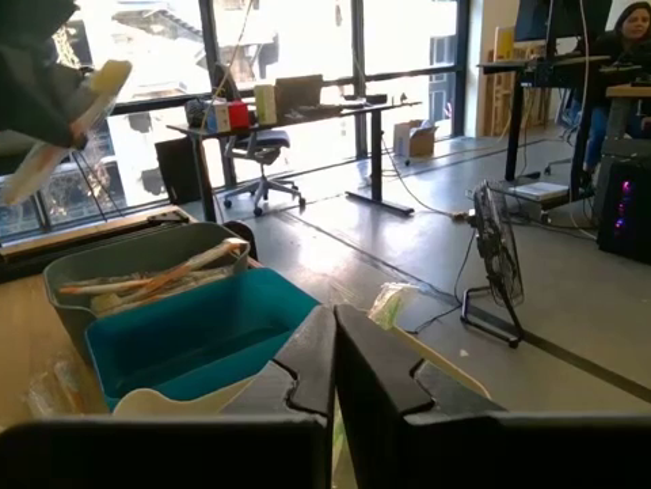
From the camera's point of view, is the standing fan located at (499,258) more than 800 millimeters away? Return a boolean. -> true
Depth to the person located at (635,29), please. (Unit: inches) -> ~111.0 inches
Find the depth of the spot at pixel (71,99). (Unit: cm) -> ~31.4 centimeters
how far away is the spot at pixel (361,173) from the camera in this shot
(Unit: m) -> ~4.104 meters
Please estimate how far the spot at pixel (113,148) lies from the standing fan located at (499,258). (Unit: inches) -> ~115.7 inches
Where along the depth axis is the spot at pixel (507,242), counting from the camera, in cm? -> ~186.9 centimeters
